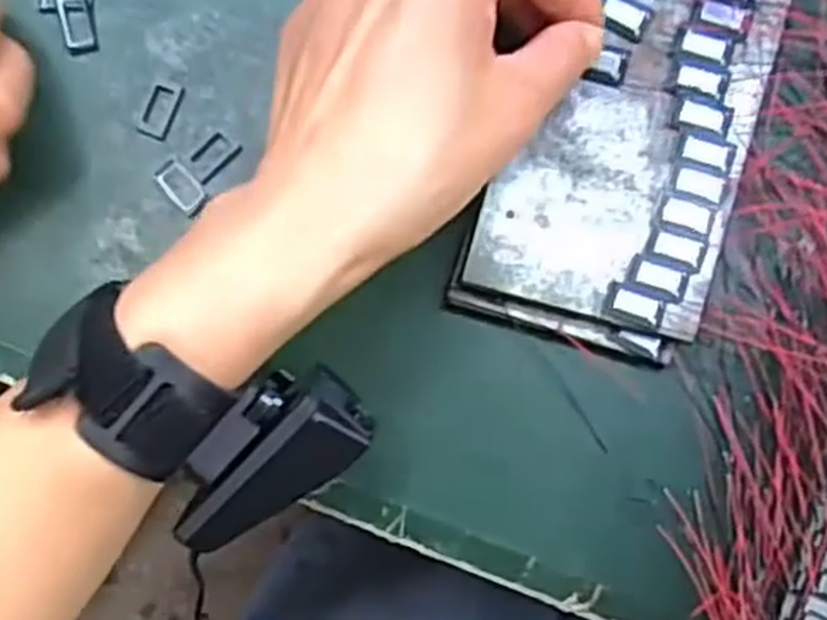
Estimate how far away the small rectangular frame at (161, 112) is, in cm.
33.8
